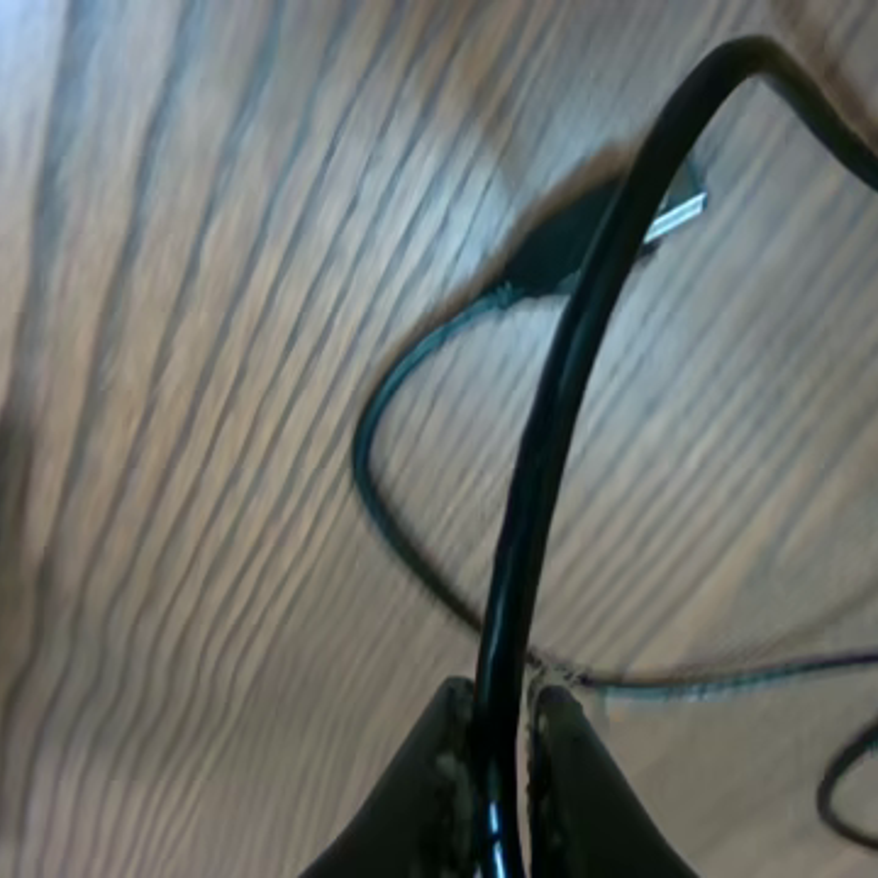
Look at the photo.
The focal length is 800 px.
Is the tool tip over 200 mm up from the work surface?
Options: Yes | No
No
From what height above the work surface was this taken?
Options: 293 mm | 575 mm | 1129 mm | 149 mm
149 mm
